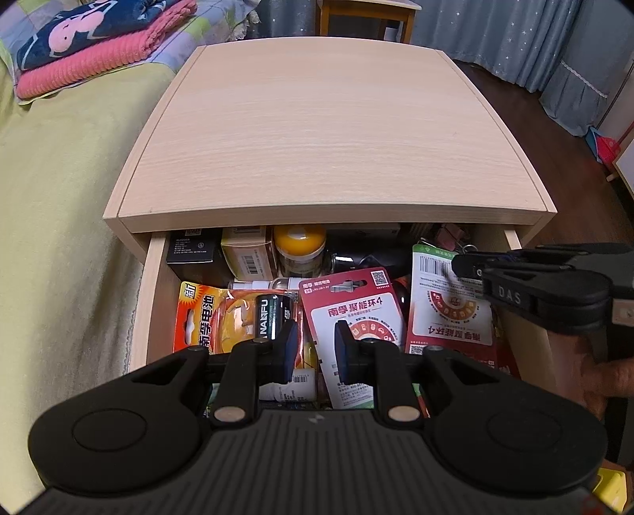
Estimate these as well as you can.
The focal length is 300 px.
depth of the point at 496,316 approx. 24.3 centimetres
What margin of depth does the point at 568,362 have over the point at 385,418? approx. 53.9 centimetres
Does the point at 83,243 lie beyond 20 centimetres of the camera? yes
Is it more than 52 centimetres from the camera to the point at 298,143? no
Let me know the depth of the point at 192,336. approx. 24.7 centimetres
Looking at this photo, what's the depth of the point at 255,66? approx. 28.4 centimetres
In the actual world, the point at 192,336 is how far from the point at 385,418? approx. 22.8 centimetres
